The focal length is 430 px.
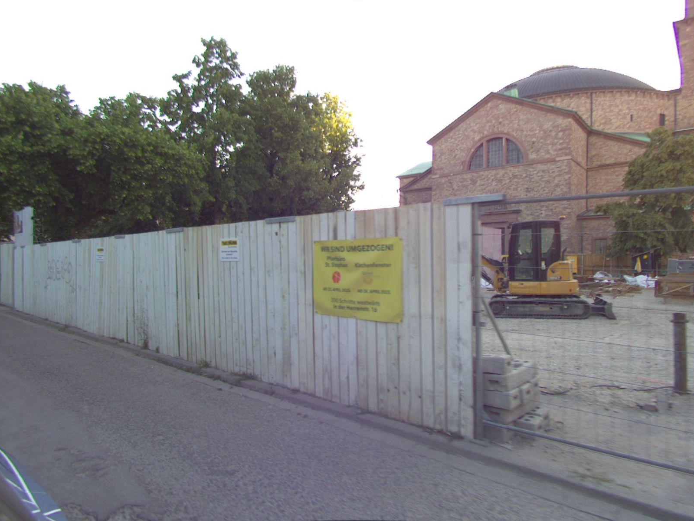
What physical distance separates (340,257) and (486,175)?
4727 centimetres

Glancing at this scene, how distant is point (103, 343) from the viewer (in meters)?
8.67

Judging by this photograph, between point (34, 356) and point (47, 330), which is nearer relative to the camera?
point (34, 356)

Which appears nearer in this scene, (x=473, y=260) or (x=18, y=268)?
(x=473, y=260)

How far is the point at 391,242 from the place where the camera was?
13.4 feet

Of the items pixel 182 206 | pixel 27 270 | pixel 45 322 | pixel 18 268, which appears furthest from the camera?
pixel 182 206

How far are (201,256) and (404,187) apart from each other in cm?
6945

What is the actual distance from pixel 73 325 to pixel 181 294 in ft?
17.4

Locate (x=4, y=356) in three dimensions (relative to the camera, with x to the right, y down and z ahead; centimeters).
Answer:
(-584, 160, 760)

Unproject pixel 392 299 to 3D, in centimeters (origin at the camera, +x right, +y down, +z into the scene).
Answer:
(44, 36, 408)

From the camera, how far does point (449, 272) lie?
3.68 meters

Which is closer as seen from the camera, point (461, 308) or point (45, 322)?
point (461, 308)

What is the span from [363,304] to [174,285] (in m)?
3.85

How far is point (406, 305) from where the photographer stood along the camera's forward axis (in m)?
3.99

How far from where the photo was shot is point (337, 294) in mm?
4538

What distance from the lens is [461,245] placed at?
3609 mm

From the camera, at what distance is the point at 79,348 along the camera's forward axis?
835 centimetres

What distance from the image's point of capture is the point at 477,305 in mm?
3535

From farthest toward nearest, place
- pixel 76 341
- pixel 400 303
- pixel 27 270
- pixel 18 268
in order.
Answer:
pixel 18 268
pixel 27 270
pixel 76 341
pixel 400 303

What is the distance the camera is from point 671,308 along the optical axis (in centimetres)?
1346

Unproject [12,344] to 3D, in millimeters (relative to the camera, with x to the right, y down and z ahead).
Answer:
(-6611, 1627, 8788)

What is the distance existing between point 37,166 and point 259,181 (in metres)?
15.3

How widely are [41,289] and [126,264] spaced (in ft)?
18.7
